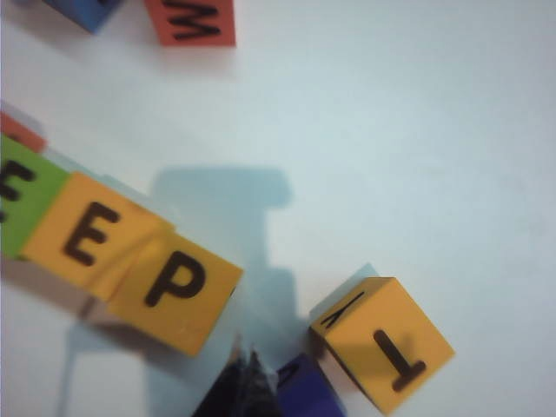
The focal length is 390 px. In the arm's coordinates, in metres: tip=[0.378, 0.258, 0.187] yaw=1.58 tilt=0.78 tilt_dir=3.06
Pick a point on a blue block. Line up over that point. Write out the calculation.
Blue block: at (306, 395)
Going straight down, the gripper lands at: (247, 322)
Offset right in the picture ≈ 0.031 m
Offset up in the picture ≈ -0.032 m
Picture right, in the arm's axes = (cos(yaw), sin(yaw)) = (cos(1.58), sin(1.58)) = (-0.009, 1.000)
Picture up, in the arm's axes = (-sin(yaw), cos(yaw)) = (-1.000, -0.009)
Move = offset right · picture right + offset up · picture up = 0.031 · (-0.009, 1.000) + (-0.032) · (-1.000, -0.009) = (0.032, 0.031) m
Goal = tip + move = (0.378, 0.258) + (0.032, 0.031) = (0.410, 0.289) m
Length of the move = √(0.032² + 0.031²) = 0.045 m
Lined up before moving (within 0.02 m)? 0.045 ≥ 0.02, so no
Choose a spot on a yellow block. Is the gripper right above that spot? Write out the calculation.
Yellow block: at (377, 332)
Going straight down, the gripper lands at: (247, 322)
Offset right in the picture ≈ 0.067 m
Offset up in the picture ≈ -0.001 m
Picture right, in the arm's axes = (cos(yaw), sin(yaw)) = (cos(1.58), sin(1.58)) = (-0.009, 1.000)
Picture up, in the arm's axes = (-sin(yaw), cos(yaw)) = (-1.000, -0.009)
Move = offset right · picture right + offset up · picture up = 0.067 · (-0.009, 1.000) + (-0.001) · (-1.000, -0.009) = (0.000, 0.067) m
Goal = tip + move = (0.378, 0.258) + (0.000, 0.067) = (0.378, 0.325) m
Length of the move = √(0.000² + 0.067²) = 0.067 m
Lined up (within 0.02 m)? 0.067 ≥ 0.02, so no
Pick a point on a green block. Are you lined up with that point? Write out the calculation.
Green block: at (31, 182)
Going straight down, the gripper lands at: (247, 322)
Offset right in the picture ≈ -0.111 m
Offset up in the picture ≈ 0.069 m
Picture right, in the arm's axes = (cos(yaw), sin(yaw)) = (cos(1.58), sin(1.58)) = (-0.009, 1.000)
Picture up, in the arm's axes = (-sin(yaw), cos(yaw)) = (-1.000, -0.009)
Move = offset right · picture right + offset up · picture up = -0.111 · (-0.009, 1.000) + 0.069 · (-1.000, -0.009) = (-0.068, -0.112) m
Goal = tip + move = (0.378, 0.258) + (-0.068, -0.112) = (0.310, 0.146) m
Length of the move = √((-0.068)² + (-0.112)²) = 0.131 m
Lined up (within 0.02 m)? 0.131 ≥ 0.02, so no
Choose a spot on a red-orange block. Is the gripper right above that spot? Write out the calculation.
Red-orange block: at (184, 22)
Going straight down, the gripper lands at: (247, 322)
Offset right in the picture ≈ -0.046 m
Offset up in the picture ≈ 0.180 m
Picture right, in the arm's axes = (cos(yaw), sin(yaw)) = (cos(1.58), sin(1.58)) = (-0.009, 1.000)
Picture up, in the arm's axes = (-sin(yaw), cos(yaw)) = (-1.000, -0.009)
Move = offset right · picture right + offset up · picture up = -0.046 · (-0.009, 1.000) + 0.180 · (-1.000, -0.009) = (-0.180, -0.048) m
Goal = tip + move = (0.378, 0.258) + (-0.180, -0.048) = (0.198, 0.210) m
Length of the move = √((-0.180)² + (-0.048)²) = 0.186 m
Lined up (within 0.02 m)? 0.186 ≥ 0.02, so no
